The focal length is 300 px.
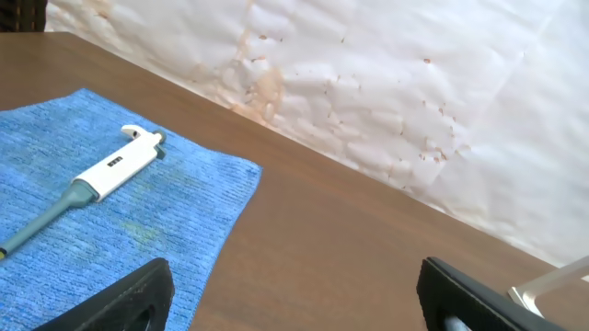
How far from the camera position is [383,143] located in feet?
1.969

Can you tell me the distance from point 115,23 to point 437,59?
0.616 metres

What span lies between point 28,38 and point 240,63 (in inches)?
14.15

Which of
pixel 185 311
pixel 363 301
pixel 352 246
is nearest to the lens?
pixel 185 311

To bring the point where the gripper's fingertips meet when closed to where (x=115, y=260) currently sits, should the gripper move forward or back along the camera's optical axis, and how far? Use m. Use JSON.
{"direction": "forward", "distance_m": 0.156}

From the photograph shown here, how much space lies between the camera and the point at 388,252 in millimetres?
434

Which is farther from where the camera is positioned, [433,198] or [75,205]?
[433,198]

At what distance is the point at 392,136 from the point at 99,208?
0.505 metres

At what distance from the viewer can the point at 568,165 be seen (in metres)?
0.572

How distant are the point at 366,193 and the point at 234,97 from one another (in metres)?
0.322

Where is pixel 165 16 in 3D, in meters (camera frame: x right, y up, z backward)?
(-0.233, 0.286, -0.562)

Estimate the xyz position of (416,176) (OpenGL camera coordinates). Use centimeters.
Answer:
(26.7, -2.2, -61.8)

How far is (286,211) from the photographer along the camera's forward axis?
41.3 cm

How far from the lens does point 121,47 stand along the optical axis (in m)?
0.599

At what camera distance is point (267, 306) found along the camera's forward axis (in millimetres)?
280

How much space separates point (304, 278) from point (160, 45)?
51.9 centimetres

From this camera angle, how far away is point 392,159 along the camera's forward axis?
611mm

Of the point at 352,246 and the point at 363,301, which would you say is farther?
the point at 352,246

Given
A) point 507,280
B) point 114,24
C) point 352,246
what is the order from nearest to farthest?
point 352,246 → point 507,280 → point 114,24

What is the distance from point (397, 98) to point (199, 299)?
0.483m

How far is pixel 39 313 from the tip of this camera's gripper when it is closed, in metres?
0.210

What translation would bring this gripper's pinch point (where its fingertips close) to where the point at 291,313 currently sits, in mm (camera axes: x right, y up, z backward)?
(3, -105, -188)

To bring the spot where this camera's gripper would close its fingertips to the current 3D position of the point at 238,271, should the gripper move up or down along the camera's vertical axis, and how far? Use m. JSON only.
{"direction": "down", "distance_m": 0.069}

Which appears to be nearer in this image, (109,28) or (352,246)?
(352,246)

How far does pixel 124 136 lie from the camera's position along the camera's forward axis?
39.3 centimetres

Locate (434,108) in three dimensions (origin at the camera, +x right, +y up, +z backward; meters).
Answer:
(0.277, 0.111, -0.560)

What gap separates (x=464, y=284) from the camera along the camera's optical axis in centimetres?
7.1
